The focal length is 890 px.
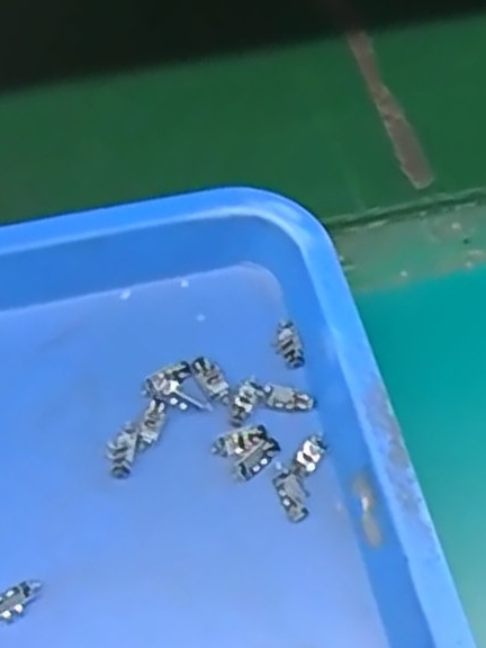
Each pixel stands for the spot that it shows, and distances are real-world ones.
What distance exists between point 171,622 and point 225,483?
0.067 meters

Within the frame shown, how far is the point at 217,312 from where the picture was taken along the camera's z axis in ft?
1.518

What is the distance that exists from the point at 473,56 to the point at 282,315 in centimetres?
22.7

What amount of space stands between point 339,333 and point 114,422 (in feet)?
0.380

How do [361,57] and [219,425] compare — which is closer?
[219,425]

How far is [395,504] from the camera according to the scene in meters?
0.375

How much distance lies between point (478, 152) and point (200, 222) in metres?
0.185

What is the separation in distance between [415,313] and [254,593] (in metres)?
0.170

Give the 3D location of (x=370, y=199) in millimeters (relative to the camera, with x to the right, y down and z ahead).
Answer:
(74, -72, 514)

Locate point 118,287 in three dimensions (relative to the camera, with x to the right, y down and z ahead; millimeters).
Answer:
(-64, -19, 468)

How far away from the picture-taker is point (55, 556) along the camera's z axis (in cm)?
39.1

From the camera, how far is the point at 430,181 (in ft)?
1.698

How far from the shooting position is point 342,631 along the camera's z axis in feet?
1.246

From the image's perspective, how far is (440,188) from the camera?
51.6 centimetres

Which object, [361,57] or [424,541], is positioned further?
[361,57]

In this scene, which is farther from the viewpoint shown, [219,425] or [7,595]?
[219,425]

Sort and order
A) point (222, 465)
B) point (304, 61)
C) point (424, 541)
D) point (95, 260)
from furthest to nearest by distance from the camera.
point (304, 61) > point (95, 260) > point (222, 465) > point (424, 541)

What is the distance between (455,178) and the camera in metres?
0.519

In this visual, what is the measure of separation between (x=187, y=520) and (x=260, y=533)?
34 mm

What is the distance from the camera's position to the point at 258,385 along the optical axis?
17.19 inches

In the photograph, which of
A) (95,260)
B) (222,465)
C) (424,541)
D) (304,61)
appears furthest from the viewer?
(304,61)

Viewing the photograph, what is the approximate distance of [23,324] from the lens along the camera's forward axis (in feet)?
1.497

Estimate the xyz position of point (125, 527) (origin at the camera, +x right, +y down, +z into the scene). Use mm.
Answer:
(-53, 92, 402)
